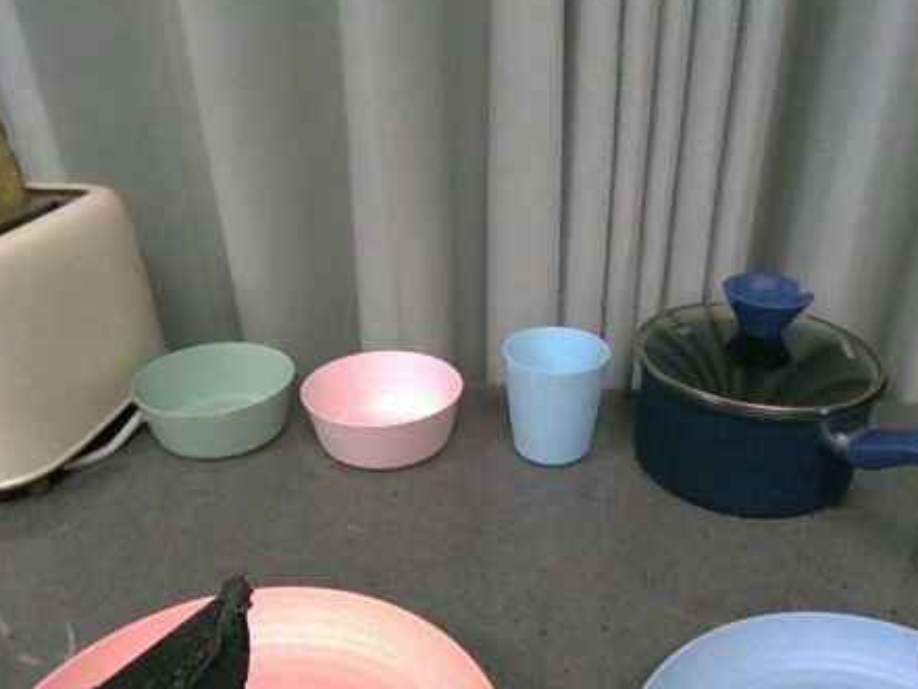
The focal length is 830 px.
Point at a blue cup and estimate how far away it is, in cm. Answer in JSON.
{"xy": [540, 402], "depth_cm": 56.9}
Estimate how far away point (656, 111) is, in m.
0.576
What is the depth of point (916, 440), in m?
0.463
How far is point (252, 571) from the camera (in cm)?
49.5
